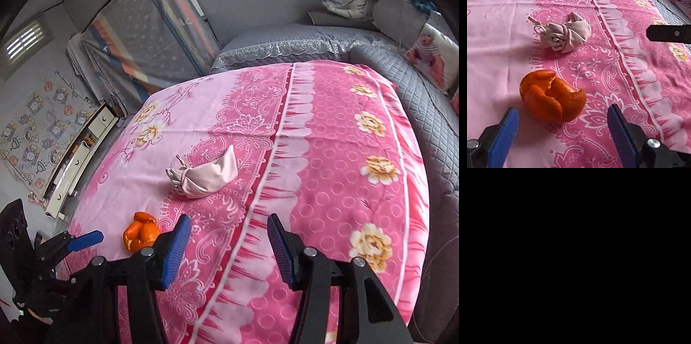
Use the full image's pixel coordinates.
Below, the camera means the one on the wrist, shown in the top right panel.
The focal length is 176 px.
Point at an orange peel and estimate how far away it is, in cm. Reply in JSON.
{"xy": [552, 97], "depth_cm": 15.5}
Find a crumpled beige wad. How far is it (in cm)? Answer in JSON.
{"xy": [565, 36], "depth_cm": 23.2}
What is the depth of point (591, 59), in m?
0.248
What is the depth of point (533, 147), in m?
0.156
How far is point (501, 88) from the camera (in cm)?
19.4
